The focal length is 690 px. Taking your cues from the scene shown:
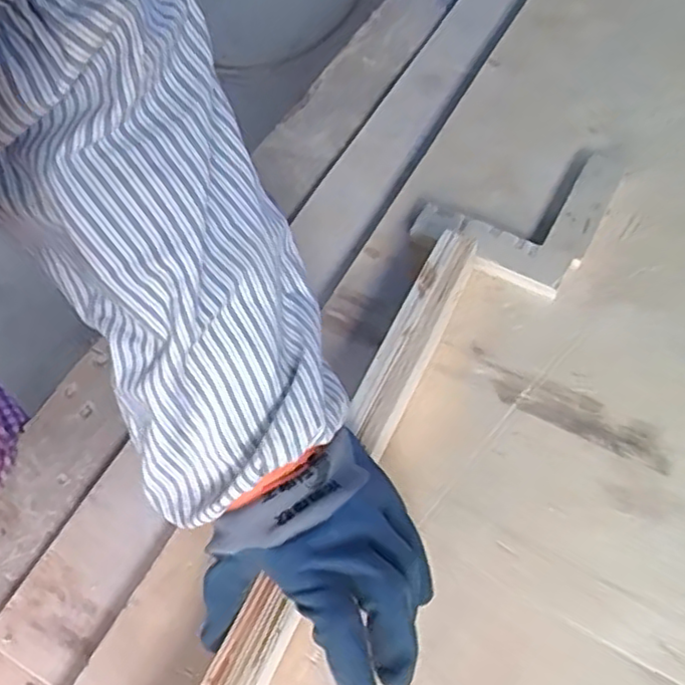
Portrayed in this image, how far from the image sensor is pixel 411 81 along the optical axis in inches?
25.67

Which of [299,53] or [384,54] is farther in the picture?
[299,53]

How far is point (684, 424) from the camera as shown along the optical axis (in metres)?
0.466

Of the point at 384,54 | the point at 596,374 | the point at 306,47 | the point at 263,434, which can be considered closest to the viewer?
the point at 263,434

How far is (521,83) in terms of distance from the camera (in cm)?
62.9

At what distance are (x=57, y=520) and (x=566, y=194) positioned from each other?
455 mm

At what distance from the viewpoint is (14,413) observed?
1.675 ft

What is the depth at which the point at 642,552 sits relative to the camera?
42.2 centimetres

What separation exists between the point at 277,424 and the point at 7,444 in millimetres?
250

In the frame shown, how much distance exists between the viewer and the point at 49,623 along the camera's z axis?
429mm

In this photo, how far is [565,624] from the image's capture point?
1.326 ft

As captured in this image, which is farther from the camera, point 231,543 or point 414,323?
point 414,323

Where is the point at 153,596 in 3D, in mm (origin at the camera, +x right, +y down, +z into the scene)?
(-114, 152, 416)

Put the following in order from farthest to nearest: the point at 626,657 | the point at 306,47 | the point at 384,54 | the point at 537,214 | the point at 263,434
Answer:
the point at 306,47 > the point at 384,54 > the point at 537,214 > the point at 626,657 > the point at 263,434

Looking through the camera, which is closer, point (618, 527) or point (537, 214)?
point (618, 527)

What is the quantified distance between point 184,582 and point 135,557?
0.045m

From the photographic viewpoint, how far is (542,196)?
1.861 ft

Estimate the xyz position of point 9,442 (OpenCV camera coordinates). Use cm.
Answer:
(-23.3, 7.0, 48.5)

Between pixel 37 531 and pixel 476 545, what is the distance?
0.955 feet

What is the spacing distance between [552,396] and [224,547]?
247 millimetres

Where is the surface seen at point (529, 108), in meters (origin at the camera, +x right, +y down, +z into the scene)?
(0.169, -0.211, 0.624)

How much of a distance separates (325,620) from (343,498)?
0.062m

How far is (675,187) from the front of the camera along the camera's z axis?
1.834ft
